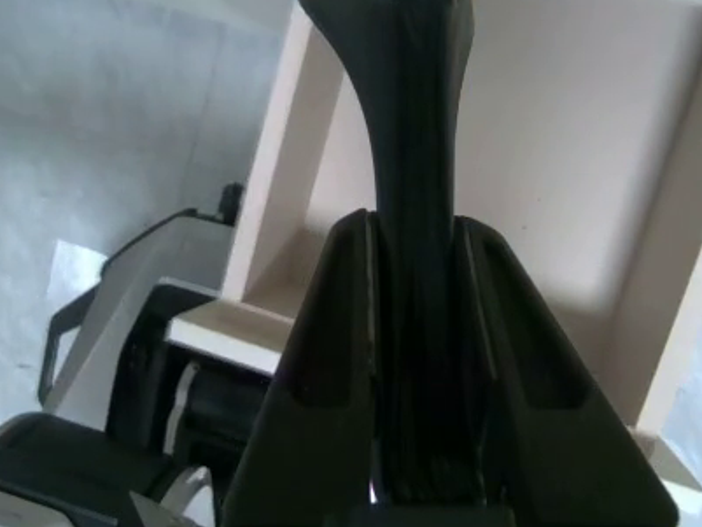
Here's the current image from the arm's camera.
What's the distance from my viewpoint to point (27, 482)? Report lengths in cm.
Depth: 37.7 cm.

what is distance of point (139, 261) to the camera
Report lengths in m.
Roughly 0.791 m from the viewpoint.

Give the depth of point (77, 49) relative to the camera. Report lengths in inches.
It's about 39.0 in away.

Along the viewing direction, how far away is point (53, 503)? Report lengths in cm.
36.6 cm or so.

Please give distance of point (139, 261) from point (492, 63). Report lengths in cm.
That's roughly 52.7 cm.

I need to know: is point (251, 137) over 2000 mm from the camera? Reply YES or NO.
NO

